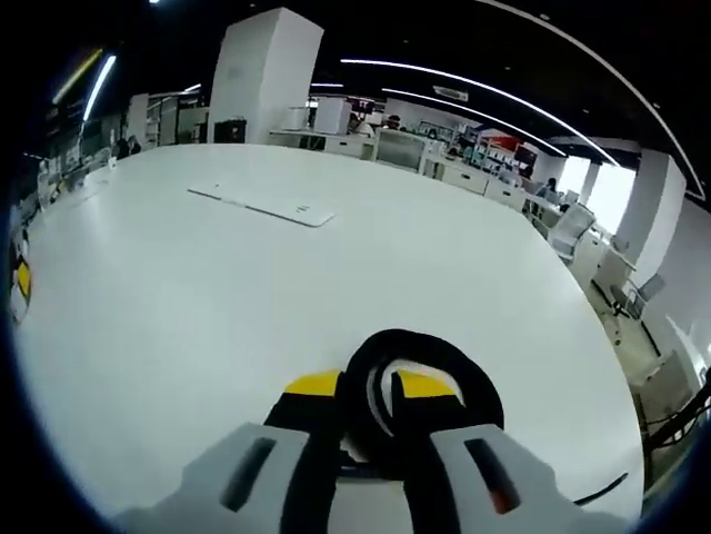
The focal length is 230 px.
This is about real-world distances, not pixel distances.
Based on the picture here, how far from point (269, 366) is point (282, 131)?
284.2 cm

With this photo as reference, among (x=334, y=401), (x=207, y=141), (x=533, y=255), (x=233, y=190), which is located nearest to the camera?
(x=334, y=401)

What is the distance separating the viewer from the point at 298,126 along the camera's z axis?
7.309 ft

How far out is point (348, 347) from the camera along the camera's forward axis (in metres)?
0.143

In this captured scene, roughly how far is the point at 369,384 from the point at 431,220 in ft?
1.016

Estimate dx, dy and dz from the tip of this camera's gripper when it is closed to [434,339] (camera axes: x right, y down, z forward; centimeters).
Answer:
(3.1, -1.2, 1.5)

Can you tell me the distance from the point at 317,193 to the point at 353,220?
12.0cm

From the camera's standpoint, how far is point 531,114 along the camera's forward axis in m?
3.398

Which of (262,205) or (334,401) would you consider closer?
(334,401)

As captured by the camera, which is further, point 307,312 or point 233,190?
point 233,190

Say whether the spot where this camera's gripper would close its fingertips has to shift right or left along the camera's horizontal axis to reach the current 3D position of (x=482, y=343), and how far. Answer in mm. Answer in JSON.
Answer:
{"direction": "right", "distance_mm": 79}

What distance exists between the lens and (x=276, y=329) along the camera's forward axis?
5.56 inches

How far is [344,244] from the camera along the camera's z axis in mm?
251

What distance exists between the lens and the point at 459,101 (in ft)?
13.793

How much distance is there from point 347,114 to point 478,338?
263.1 centimetres

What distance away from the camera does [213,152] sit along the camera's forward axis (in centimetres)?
66.7

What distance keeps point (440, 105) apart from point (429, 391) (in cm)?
610.1

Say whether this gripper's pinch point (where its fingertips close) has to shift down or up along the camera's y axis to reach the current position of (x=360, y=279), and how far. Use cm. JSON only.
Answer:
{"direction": "up", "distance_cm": 4.8}

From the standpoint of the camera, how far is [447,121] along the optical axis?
14.864ft

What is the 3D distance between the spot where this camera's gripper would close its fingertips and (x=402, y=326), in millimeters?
44

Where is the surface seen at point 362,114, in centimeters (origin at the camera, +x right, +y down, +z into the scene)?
(-13.1, -348.3, 435.5)

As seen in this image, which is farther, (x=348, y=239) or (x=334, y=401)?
(x=348, y=239)

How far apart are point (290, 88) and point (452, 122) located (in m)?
3.897

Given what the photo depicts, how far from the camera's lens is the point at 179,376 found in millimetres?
92

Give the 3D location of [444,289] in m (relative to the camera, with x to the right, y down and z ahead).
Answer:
(0.073, 0.017, 0.217)

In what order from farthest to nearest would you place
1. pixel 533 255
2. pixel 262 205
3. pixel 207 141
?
pixel 207 141, pixel 533 255, pixel 262 205

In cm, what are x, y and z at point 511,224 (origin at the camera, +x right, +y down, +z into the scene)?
(36.3, -12.1, 51.0)
